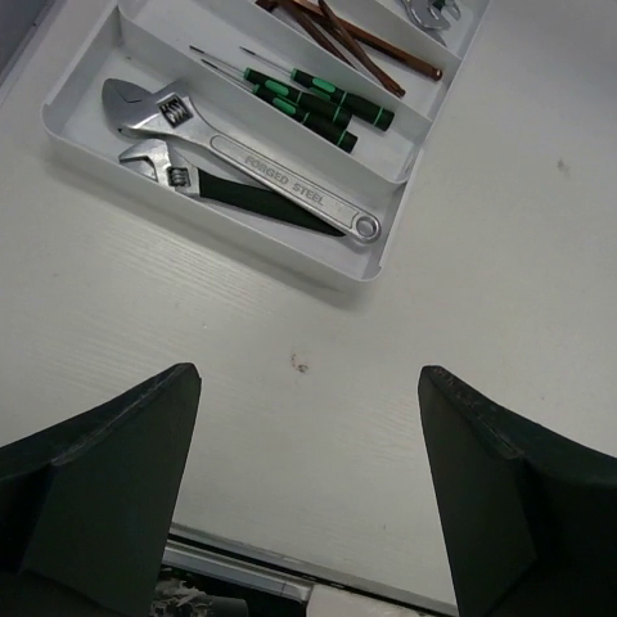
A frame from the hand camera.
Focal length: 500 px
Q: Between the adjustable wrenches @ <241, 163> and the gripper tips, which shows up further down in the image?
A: the gripper tips
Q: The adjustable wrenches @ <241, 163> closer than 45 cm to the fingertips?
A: yep
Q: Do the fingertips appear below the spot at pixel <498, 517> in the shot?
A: nope
